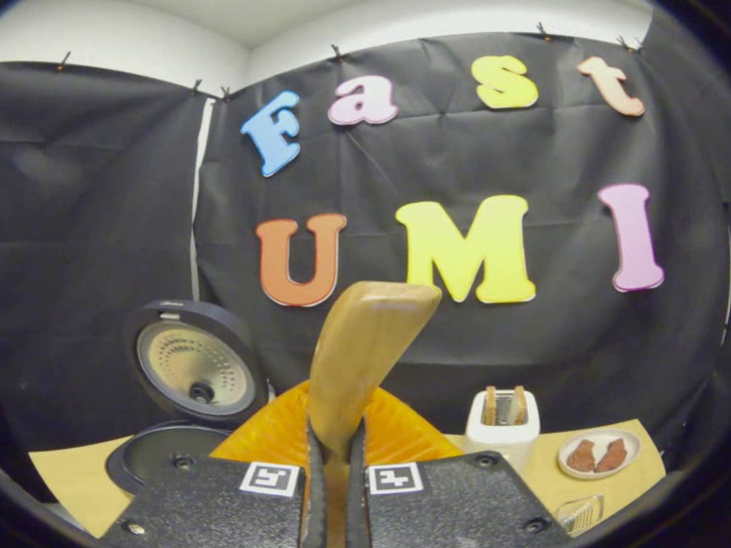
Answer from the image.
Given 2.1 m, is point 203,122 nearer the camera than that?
yes
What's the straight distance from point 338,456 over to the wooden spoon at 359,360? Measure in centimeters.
approx 4.4 cm
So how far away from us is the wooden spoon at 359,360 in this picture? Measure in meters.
Looks like 0.088 m.
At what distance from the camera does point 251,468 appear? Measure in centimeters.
Approximately 6.2 cm.
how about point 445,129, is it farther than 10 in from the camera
yes
